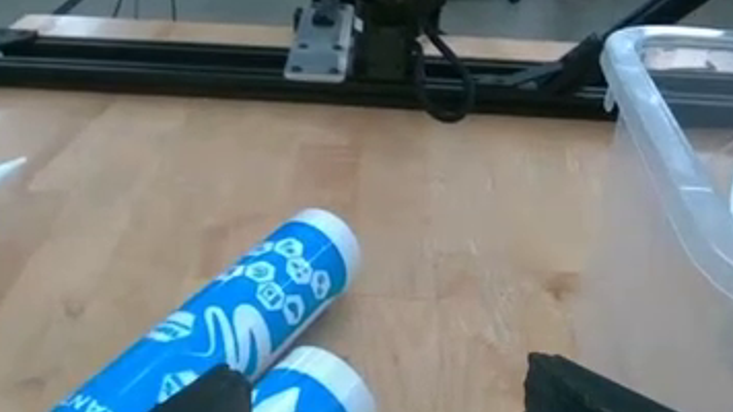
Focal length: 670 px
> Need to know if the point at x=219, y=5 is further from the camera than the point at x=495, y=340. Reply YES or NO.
YES.
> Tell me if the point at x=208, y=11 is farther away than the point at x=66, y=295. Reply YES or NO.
YES.
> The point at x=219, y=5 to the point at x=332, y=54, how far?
277.8 cm.
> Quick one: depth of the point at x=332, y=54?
58.7 cm.
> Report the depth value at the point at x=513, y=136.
53.3 cm.
